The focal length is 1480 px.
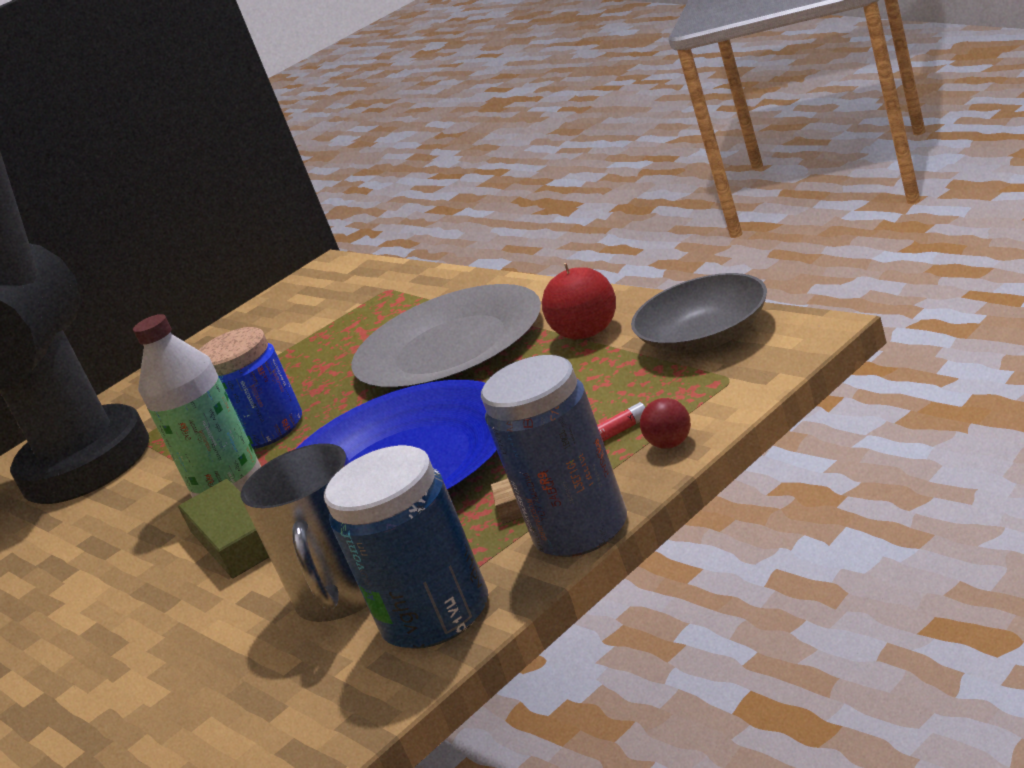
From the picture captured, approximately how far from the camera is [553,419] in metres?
1.02

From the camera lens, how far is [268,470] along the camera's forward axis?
112.5cm

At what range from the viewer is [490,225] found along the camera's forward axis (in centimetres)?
377.4

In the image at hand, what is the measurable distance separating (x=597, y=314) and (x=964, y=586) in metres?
0.87

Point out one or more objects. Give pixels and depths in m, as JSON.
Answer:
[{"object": "jar", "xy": [406, 547], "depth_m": 0.990}, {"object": "ball", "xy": [665, 423], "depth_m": 1.138}]

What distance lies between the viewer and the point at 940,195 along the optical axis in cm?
305.3

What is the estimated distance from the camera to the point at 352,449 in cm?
132.6

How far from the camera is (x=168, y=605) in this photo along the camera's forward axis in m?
1.20

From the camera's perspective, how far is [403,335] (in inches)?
59.50

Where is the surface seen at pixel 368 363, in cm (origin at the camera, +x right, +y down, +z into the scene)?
(-14.2, -2.0, 146.6)

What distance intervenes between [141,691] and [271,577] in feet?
0.46

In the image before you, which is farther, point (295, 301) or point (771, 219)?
point (771, 219)

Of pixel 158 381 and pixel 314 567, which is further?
pixel 158 381

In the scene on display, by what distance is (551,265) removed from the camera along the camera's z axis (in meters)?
3.41

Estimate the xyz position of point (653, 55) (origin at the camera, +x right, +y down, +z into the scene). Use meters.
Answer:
(0.444, -1.031, 4.638)

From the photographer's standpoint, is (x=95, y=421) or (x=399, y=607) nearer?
(x=399, y=607)

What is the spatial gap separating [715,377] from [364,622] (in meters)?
0.36

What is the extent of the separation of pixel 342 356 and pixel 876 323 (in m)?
0.57
